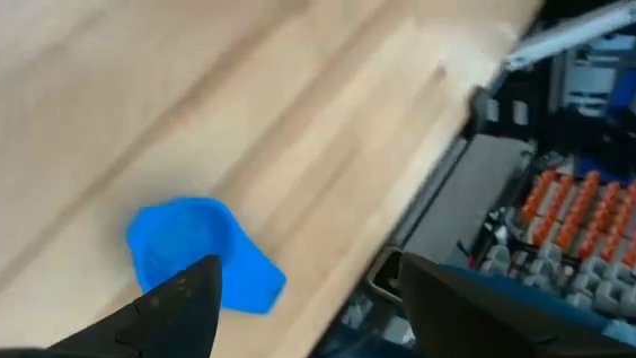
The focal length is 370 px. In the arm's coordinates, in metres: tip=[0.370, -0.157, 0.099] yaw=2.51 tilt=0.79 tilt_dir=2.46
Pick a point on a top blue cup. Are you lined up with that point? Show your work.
Top blue cup: at (187, 229)
Spot straight below the gripper: (154, 191)
Offset right in the picture ≈ 0.007 m
Offset up in the picture ≈ -0.017 m
Picture right, in the arm's axes = (cos(yaw), sin(yaw)) = (cos(2.51), sin(2.51)) = (-0.807, 0.590)
Picture up, in the arm's axes = (-sin(yaw), cos(yaw)) = (-0.590, -0.807)
Move = offset right × picture right + offset up × picture up = 0.007 × (-0.807, 0.590) + (-0.017) × (-0.590, -0.807) = (0.004, 0.018) m
New position = tip + move = (0.370, -0.157) + (0.004, 0.018) = (0.374, -0.139) m
Length of the move = √(0.004² + 0.018²) = 0.018 m
Lined up (within 0.02 m)? 0.018 < 0.02, so yes
